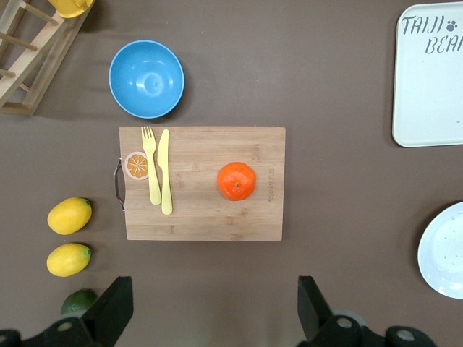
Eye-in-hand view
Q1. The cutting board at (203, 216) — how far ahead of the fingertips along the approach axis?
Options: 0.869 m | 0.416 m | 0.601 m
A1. 0.416 m

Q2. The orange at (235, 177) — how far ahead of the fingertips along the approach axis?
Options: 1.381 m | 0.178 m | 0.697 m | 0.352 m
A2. 0.352 m

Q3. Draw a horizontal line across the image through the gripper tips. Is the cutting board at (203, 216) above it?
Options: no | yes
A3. yes

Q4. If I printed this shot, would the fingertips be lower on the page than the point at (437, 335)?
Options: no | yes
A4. no

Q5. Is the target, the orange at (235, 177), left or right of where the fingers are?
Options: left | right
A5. right

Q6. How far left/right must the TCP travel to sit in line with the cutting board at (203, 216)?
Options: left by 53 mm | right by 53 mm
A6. left by 53 mm

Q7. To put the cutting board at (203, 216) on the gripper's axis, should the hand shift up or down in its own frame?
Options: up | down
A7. down

